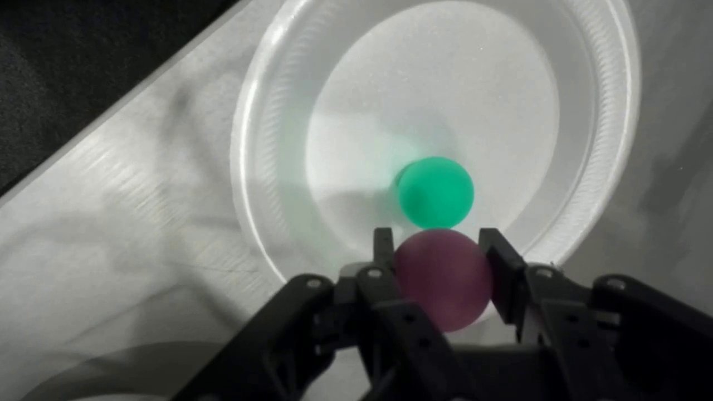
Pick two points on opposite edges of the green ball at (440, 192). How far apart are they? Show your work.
Actual span ≈ 4.3 cm
Opposite edges: (395, 192), (474, 192)
Span in the image = 474 − 395 = 79 px
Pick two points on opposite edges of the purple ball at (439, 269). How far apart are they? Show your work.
Actual span ≈ 3.8 cm
Opposite edges: (407, 239), (483, 311)
Span in the image = √((483 − 407)² + (311 − 239)²) = 105 px
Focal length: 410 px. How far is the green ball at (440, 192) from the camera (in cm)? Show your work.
Depth = focal length × actual span / span in the image = 410 × 4.3 / 79 = 22.3 cm
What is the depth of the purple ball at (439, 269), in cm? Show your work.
Depth = focal length × actual span / span in the image = 410 × 3.8 / 105 = 14.8 cm
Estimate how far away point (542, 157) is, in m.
0.25
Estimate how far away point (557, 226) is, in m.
0.26
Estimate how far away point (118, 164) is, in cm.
19.2
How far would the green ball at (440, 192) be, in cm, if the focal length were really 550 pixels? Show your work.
Depth = focal length × actual span / span in the image = 550 × 4.3 / 79 = 29.9 cm
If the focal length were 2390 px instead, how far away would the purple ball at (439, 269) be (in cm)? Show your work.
Depth = focal length × actual span / span in the image = 2390 × 3.8 / 105 = 86.5 cm
